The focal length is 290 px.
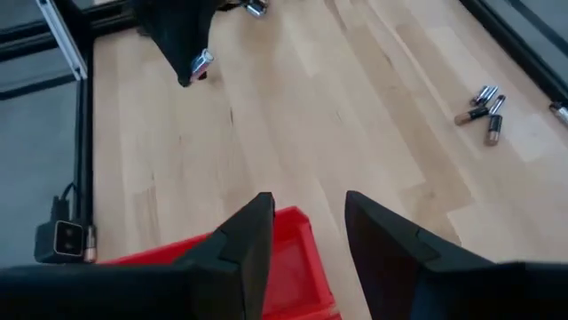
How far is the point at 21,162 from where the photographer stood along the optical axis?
127.4 centimetres

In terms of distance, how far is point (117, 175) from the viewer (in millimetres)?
446

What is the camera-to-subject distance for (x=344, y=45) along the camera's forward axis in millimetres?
528

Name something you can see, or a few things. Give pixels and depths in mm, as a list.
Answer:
- battery [201, 64]: 274 mm

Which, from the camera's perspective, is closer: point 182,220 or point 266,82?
point 182,220

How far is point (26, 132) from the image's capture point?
1.350 m

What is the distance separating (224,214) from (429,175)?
29.4 centimetres

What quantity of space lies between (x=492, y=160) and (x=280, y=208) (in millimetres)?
310

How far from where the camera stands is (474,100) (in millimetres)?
449

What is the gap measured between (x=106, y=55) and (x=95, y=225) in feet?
1.137

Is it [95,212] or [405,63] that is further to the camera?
[405,63]

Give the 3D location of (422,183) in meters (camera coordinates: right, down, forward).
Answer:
(0.195, 0.035, 0.403)

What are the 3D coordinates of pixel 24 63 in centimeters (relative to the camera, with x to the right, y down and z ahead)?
(-53.4, -19.5, 59.1)

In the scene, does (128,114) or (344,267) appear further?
(128,114)

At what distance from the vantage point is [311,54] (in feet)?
1.721

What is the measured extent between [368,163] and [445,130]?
0.133m

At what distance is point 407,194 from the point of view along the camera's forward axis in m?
0.397

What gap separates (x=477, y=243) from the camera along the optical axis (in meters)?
0.363
